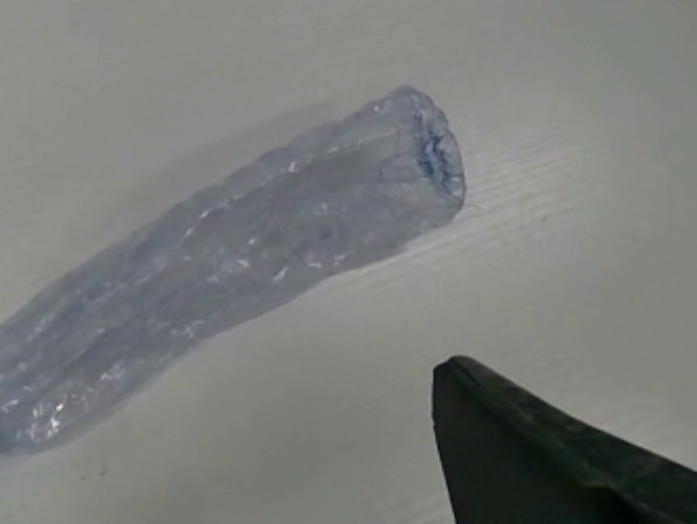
> Say the depth of the point at (277,344). Give it in millimetres. Just the number.
314
> depth from camera for the point at (371,103)
Give it in millimetres. Just the number.
337
> Find the real distance, not the image one, between the point at (371,103) and the point at (264,367). Give it in millimetres. Just the number.
115
> Compute the depth of the point at (181,82) in camera coordinates. Give it in millimetres. Just the number.
322
> What's the z-distance of the point at (338,177) from the camera? Give it in millimetres. Just the number.
329
